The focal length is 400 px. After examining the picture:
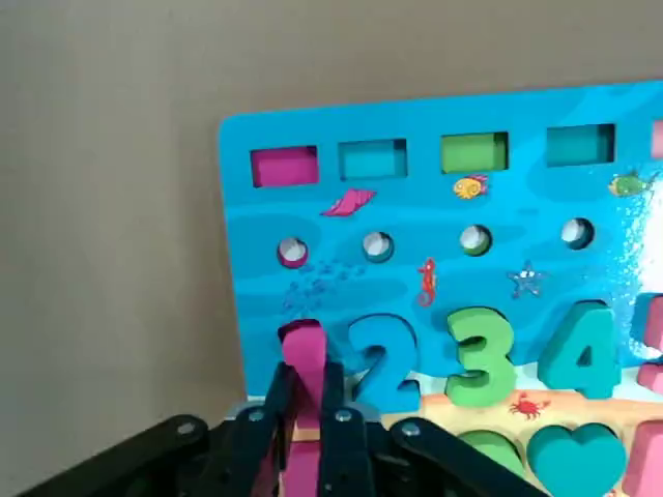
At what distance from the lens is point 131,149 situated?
0.164 meters

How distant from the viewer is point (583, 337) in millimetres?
162

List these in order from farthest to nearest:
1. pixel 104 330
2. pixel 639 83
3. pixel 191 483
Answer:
pixel 104 330
pixel 639 83
pixel 191 483

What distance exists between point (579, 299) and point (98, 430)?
0.724 feet

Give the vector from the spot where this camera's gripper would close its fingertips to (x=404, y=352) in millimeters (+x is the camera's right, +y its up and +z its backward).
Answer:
(38, 10, -10)

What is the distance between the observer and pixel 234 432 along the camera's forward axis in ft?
0.333

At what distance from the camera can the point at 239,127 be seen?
0.159 meters

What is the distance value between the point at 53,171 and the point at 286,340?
120 millimetres

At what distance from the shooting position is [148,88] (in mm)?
160

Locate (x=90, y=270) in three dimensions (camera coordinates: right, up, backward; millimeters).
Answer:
(-105, -7, -173)

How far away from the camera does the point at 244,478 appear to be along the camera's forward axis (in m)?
0.081

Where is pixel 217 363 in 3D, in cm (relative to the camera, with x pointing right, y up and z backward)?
(-5.2, -4.9, -17.8)

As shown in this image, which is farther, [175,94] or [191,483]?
[175,94]

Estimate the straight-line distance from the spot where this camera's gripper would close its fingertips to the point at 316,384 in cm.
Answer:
0.9

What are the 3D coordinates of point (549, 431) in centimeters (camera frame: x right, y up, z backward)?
(9.5, -7.8, -17.5)

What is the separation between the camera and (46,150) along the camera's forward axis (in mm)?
165

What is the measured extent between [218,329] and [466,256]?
0.111 meters

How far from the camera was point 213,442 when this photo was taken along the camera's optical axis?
0.346 ft

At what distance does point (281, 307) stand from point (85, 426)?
0.359 feet

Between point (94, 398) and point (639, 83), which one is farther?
point (94, 398)

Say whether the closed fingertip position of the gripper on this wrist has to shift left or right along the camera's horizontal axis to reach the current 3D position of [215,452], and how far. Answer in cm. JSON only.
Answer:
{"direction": "left", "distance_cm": 1.8}

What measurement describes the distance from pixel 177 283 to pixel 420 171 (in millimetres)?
112

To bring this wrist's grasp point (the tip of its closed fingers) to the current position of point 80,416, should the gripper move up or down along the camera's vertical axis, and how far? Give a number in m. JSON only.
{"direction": "down", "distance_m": 0.024}

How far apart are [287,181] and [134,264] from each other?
75mm

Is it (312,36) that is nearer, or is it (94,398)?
(312,36)

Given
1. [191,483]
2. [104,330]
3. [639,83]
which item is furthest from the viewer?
[104,330]

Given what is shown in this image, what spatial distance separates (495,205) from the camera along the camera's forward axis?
16.2 centimetres
